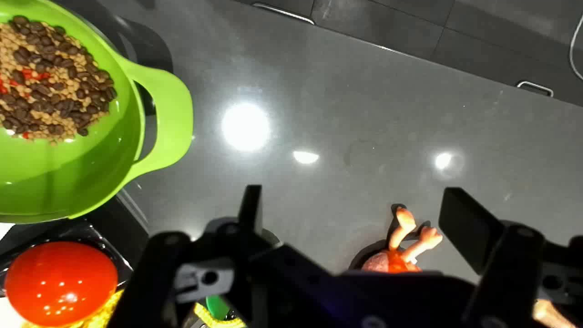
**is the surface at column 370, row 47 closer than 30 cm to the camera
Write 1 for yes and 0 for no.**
0

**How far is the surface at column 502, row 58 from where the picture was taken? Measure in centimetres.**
145.4

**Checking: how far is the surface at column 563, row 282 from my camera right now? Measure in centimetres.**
11.2

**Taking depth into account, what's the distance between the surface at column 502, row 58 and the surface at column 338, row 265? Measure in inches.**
55.1

